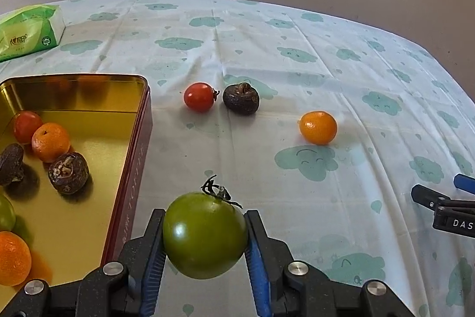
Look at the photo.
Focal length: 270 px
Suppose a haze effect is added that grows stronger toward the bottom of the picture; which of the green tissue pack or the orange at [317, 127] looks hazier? The orange
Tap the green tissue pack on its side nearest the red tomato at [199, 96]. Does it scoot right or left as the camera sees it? Left
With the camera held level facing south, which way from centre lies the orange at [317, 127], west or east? West
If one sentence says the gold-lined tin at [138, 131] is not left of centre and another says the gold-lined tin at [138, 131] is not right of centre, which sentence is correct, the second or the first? The second
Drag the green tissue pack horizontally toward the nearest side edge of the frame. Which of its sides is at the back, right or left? Right
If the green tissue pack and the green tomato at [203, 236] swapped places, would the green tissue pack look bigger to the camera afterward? Yes
